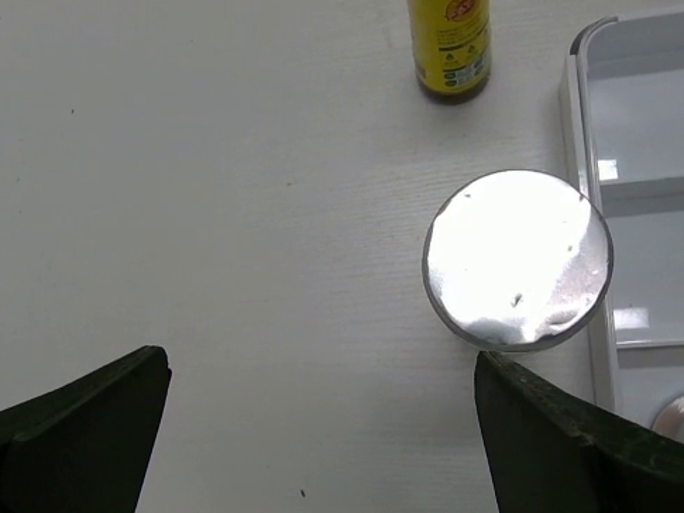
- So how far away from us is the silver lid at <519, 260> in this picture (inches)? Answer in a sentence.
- The distance from the camera to the silver lid at <519, 260> is 7in.
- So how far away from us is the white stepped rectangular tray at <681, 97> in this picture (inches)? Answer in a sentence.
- The distance from the camera to the white stepped rectangular tray at <681, 97> is 12in.
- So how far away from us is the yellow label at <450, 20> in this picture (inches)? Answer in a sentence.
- The distance from the camera to the yellow label at <450, 20> is 10in.
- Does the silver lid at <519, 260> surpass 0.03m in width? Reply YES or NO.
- YES
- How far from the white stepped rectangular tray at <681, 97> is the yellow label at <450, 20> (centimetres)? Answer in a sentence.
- The distance from the yellow label at <450, 20> to the white stepped rectangular tray at <681, 97> is 14cm.
